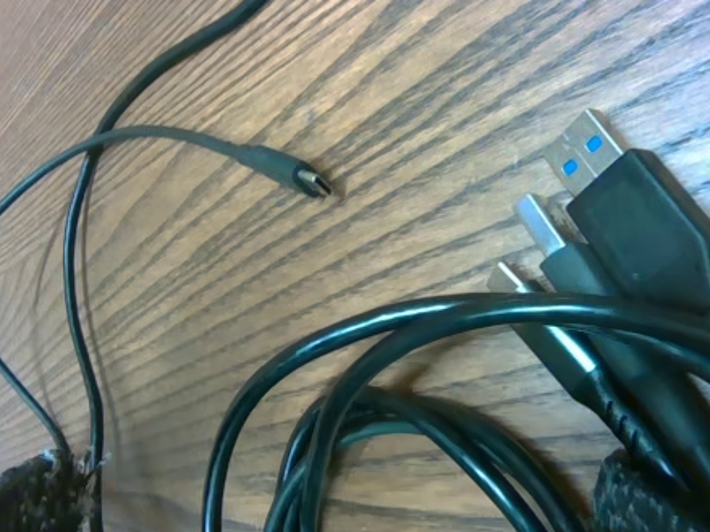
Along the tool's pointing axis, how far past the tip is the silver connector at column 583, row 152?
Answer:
0.034 m
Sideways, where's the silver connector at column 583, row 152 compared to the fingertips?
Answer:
0.047 m to the right
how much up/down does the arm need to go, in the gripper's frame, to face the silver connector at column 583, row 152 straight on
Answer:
0.053 m up
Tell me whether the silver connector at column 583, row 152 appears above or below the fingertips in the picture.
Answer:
above
